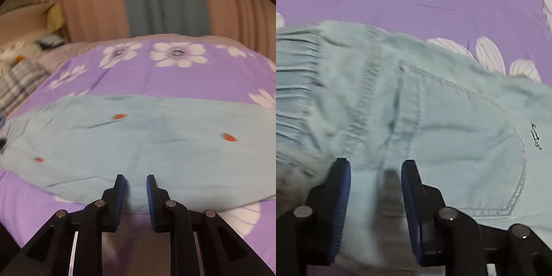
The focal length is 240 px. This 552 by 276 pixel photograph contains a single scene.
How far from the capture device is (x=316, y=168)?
0.355 feet

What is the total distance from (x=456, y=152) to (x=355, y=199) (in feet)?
0.222

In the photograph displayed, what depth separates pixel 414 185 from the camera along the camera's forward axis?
0.329ft

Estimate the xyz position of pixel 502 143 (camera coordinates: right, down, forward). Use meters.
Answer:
(0.064, 0.006, 0.168)

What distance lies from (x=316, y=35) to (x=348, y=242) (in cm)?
11.1

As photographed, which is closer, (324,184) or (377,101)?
(324,184)

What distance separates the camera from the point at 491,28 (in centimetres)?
33.2

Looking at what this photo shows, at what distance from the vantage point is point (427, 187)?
0.329ft

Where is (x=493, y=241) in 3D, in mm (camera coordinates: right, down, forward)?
(28, 36, 75)

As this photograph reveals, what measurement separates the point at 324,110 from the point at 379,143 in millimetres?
35

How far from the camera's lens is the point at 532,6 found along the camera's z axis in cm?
47.3

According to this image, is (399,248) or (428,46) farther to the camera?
(428,46)

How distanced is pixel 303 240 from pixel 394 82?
103 mm

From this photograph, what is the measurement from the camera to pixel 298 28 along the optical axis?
0.114 metres

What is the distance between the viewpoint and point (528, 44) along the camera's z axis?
37.4 cm

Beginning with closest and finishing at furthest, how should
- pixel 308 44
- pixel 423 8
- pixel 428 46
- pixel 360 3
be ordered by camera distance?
pixel 308 44
pixel 428 46
pixel 360 3
pixel 423 8

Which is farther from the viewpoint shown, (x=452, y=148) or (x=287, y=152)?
(x=452, y=148)

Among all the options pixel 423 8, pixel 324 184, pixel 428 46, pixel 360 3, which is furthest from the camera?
pixel 423 8

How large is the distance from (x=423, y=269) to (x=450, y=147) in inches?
2.94

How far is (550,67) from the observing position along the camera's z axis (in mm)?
375

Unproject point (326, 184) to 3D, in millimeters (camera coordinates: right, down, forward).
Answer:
(-34, 19, 92)

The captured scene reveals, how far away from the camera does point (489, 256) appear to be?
73 millimetres

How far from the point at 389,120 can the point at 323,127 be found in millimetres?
37
